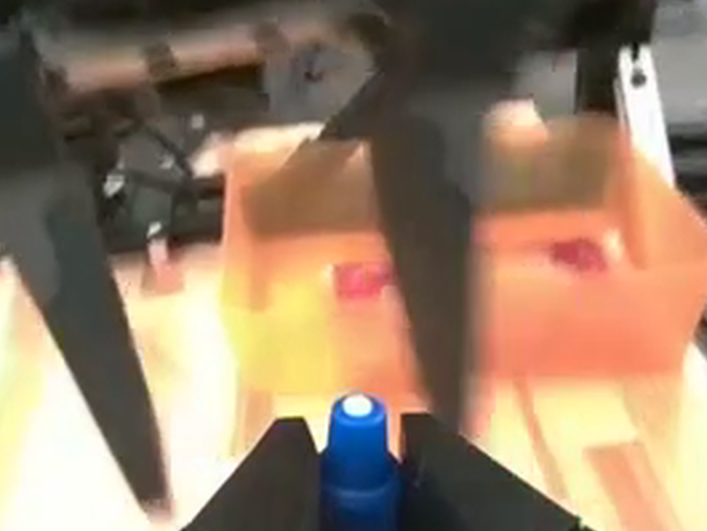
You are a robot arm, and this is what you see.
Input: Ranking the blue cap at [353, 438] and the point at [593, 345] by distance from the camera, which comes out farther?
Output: The point at [593, 345].
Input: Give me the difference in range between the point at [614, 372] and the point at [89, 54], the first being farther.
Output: 0.324 meters.
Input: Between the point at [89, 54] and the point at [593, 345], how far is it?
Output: 0.364 meters.
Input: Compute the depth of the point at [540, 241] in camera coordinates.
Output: 0.569 meters.
